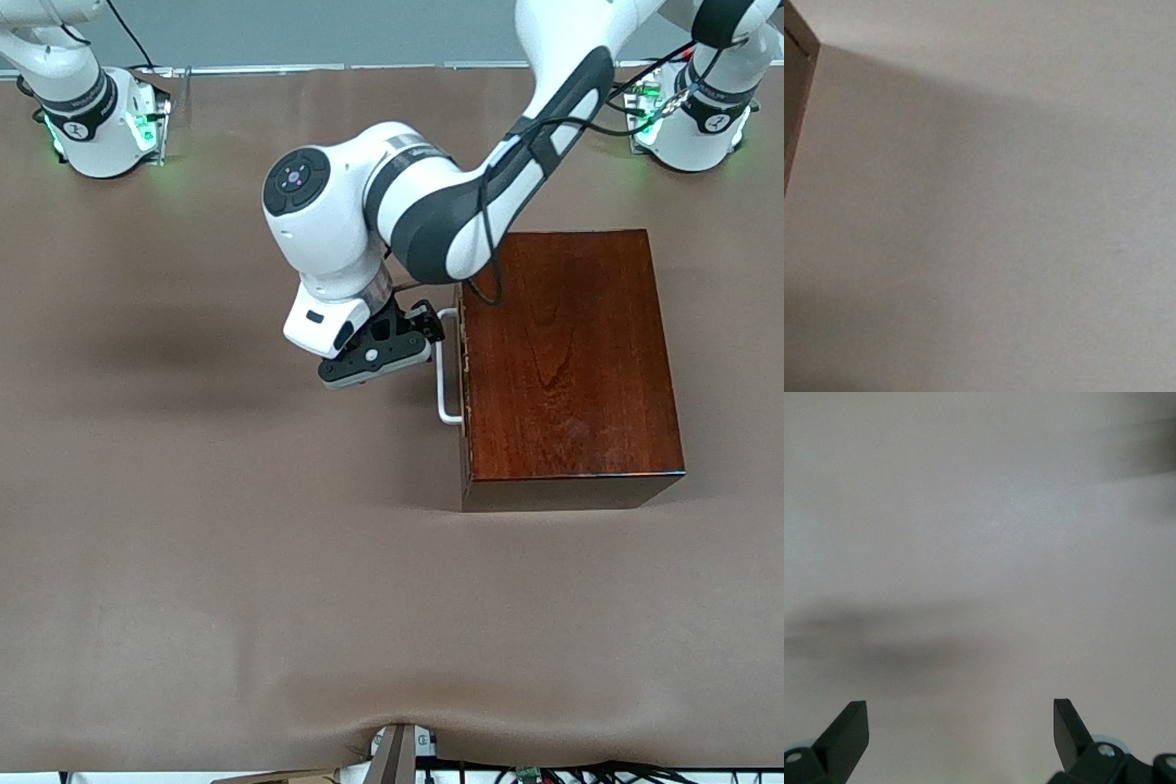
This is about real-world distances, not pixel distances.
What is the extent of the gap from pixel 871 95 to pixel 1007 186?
0.279 feet

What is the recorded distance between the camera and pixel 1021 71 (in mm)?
341

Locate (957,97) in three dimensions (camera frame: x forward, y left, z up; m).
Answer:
(0.340, 0.013, 0.050)

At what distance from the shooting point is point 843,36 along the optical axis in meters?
0.347

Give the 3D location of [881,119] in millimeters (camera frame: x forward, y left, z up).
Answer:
(340, 52, 40)

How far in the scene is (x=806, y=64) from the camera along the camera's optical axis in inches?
13.04

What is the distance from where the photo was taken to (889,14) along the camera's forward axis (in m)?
0.347

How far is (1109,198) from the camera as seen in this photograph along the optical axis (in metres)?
0.332

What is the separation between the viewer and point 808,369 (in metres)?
0.325

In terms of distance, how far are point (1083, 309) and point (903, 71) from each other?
0.492ft

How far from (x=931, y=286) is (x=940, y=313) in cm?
1.4

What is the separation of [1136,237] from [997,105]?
9.3 cm

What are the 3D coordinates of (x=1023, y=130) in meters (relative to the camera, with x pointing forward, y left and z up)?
(0.337, -0.020, 0.032)

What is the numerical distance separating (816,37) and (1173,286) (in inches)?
8.60

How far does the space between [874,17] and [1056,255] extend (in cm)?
15.4

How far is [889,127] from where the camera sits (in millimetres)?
340

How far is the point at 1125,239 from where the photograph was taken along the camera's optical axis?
0.329 m

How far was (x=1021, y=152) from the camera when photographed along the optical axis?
0.336 metres
